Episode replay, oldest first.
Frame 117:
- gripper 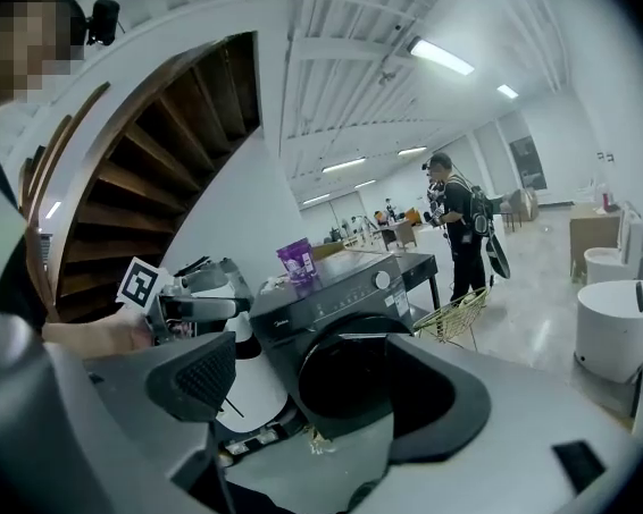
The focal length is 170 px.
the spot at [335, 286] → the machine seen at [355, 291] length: 2.9 inches
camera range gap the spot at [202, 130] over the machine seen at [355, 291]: 18.2 inches
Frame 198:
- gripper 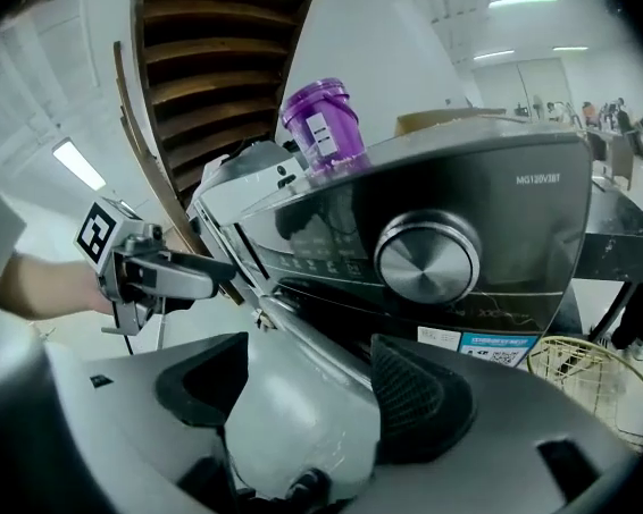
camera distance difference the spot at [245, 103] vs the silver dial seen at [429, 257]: 41.0 inches
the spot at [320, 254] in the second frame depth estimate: 6.5 inches
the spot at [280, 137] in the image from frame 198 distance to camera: 64.2 inches
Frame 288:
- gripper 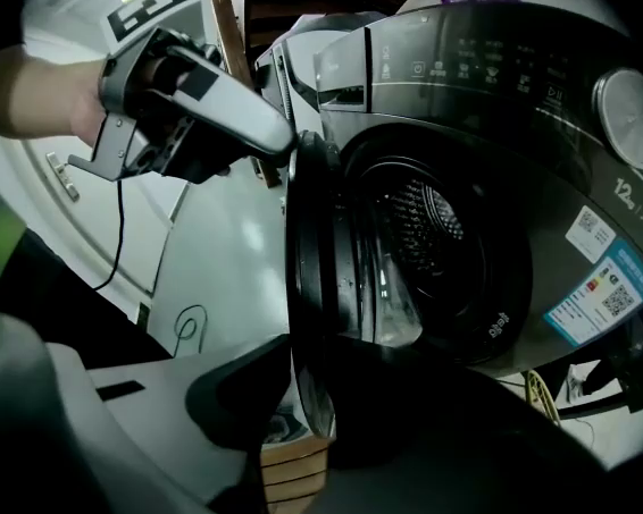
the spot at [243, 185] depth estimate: 72.0 inches
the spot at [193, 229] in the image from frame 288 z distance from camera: 54.0 inches
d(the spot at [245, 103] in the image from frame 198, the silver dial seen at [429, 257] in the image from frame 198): 73.2 inches
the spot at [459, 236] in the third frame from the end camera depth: 51.0 inches
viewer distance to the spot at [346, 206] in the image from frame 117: 194.7 inches
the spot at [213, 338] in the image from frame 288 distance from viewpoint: 28.9 inches
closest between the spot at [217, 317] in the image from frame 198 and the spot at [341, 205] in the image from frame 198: the spot at [341, 205] in the image from frame 198
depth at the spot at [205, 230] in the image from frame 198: 31.7 inches
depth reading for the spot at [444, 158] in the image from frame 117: 49.0 inches
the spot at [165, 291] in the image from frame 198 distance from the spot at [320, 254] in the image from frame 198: 6.3 inches
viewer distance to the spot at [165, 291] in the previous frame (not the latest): 5.0 inches
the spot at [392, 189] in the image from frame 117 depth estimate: 198.0 inches
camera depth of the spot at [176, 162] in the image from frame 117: 40.8 inches
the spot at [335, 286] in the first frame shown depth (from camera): 22.5 inches
